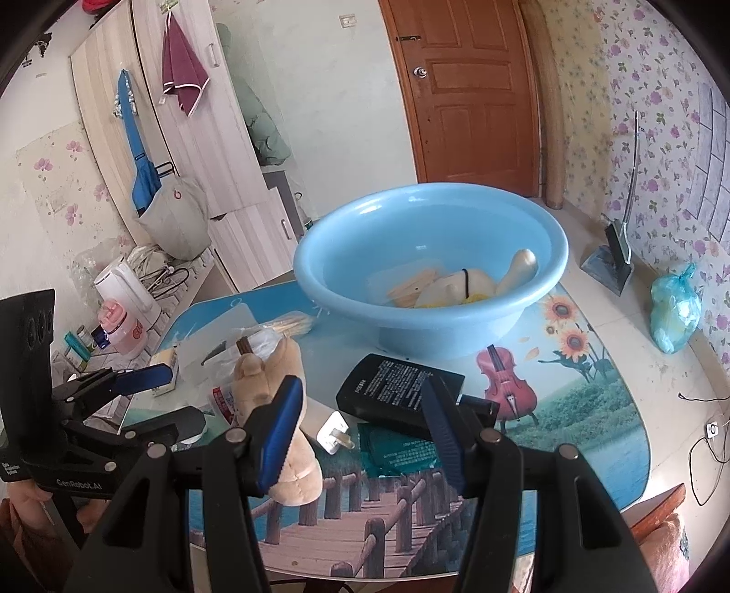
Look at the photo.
### Camera distance of point <378, 170>?
Somewhere near 151.1 centimeters.

### What distance separates point <590, 286> from the camera?
93.2 centimeters or so.

### Of point <330, 524> and point <223, 247>, which one is farther from the camera?
Point <223, 247>, I'd say.

### I'd like to know which is nearer the camera: point <413, 340> or point <335, 242>.
Closer: point <413, 340>

### Based on this photo, what's the distance between point <413, 340> and point <409, 423>?
Somewhere around 6.2 centimeters.

### Estimate the camera's range to point <409, 423>.
About 17.6 centimeters from the camera.

